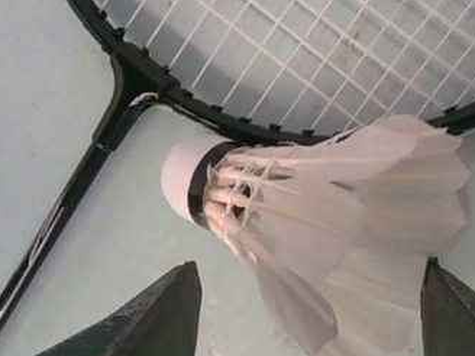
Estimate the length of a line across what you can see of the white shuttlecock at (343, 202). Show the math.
Actual span ≈ 5.2 cm
Edges: (258, 281), (428, 126)
Apparent span = √((428 − 258)² + (281 − 126)²) = 230 px
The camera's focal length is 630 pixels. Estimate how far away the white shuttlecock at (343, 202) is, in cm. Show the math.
Distance = focal length × actual span ÷ apparent span = 630 × 5.2 ÷ 230 = 14.2 cm
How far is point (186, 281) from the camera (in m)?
0.132
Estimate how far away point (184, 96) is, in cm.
18.6
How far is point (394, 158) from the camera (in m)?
0.130
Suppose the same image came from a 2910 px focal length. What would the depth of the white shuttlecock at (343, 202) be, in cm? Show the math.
Distance = focal length × actual span ÷ apparent span = 2910 × 5.2 ÷ 230 = 65.8 cm
